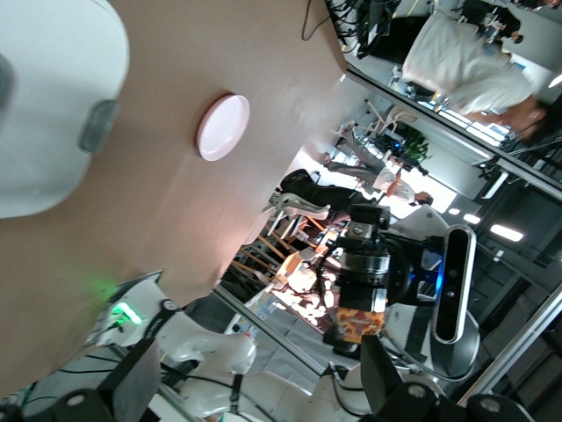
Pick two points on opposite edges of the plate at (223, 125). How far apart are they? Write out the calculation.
True size: about 18.2 cm
Edge pixels: (204, 157), (241, 95)
Apparent size = sqrt((241 - 204)^2 + (157 - 95)^2) = 72 px
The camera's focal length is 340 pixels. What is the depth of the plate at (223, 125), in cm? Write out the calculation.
Distance from the camera = focal length * true size / apparent size = 340 * 18.2 / 72 = 85.9 cm
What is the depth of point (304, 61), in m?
1.07
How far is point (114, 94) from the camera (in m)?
0.37
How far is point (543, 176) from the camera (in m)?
1.10
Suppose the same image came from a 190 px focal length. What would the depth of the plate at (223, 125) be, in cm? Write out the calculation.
Distance from the camera = focal length * true size / apparent size = 190 * 18.2 / 72 = 48.0 cm
